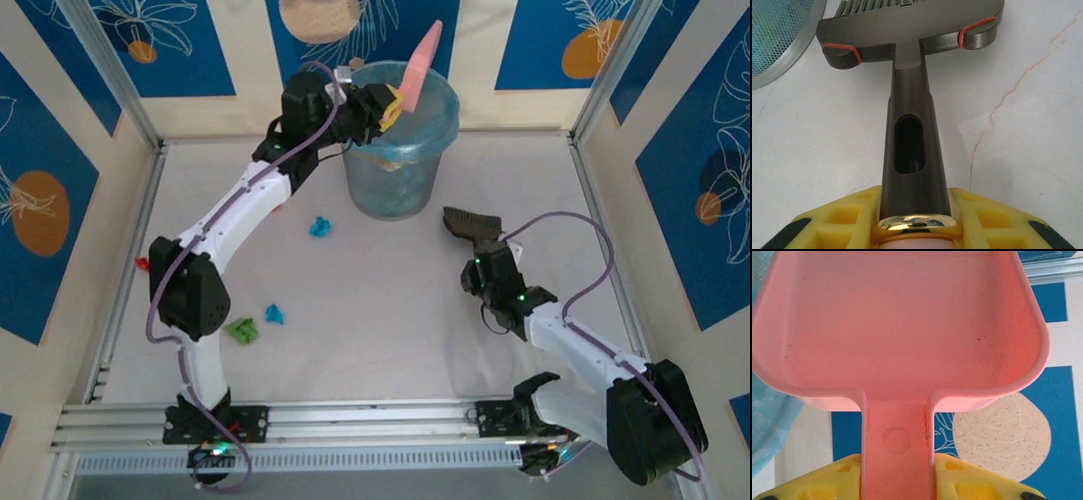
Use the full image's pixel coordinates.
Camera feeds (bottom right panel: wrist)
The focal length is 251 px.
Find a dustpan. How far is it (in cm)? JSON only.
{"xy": [897, 330], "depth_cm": 14.6}
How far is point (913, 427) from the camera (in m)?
0.089
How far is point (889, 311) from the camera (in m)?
0.150
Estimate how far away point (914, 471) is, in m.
0.083
